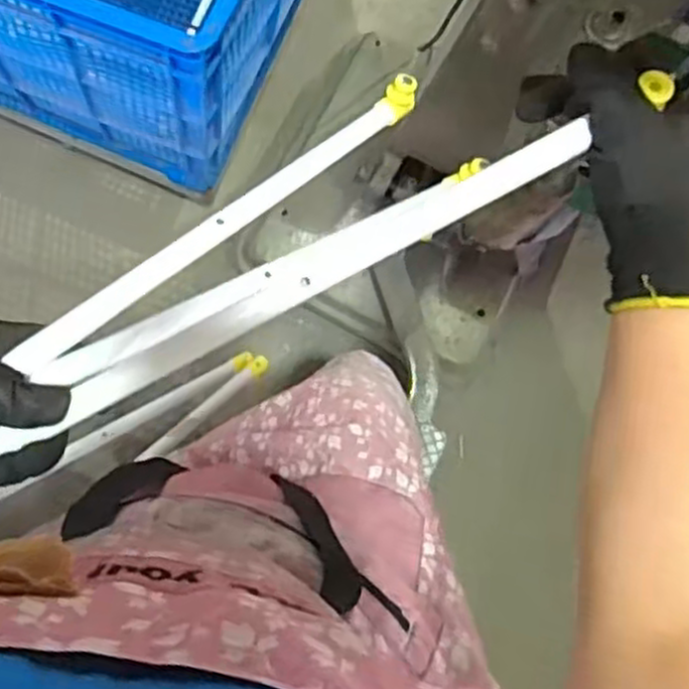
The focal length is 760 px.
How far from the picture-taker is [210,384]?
93.5cm

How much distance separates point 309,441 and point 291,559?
8.84 inches

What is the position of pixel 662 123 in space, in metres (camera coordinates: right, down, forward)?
(0.148, -0.109, 0.382)

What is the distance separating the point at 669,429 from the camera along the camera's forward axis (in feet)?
1.225

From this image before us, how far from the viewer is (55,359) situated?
383 mm

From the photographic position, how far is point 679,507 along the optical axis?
360 millimetres

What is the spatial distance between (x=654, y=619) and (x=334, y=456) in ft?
1.202

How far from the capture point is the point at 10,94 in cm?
117.9

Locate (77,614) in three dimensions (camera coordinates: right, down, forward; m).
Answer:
(-0.090, 0.086, 0.258)

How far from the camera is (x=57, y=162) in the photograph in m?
1.338

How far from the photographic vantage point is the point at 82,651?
226mm

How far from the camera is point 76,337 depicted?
39.3cm

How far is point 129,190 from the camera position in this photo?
4.471ft

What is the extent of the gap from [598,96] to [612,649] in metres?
0.242

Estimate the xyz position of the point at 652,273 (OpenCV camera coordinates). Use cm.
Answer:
(14.5, -4.0, 40.6)

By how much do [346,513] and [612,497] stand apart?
0.939 ft
